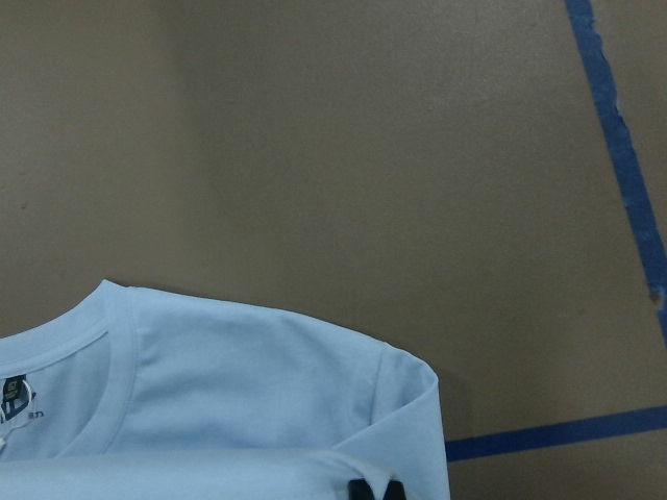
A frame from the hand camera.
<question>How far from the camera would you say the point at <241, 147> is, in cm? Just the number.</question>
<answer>26.0</answer>
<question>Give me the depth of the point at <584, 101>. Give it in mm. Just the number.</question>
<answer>218</answer>
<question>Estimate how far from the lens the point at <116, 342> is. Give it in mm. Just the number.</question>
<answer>279</answer>
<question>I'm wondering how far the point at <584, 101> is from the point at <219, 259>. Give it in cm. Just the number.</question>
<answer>19.6</answer>
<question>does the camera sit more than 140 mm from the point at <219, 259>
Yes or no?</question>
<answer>Yes.</answer>
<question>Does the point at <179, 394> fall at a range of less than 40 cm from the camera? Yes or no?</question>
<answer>Yes.</answer>
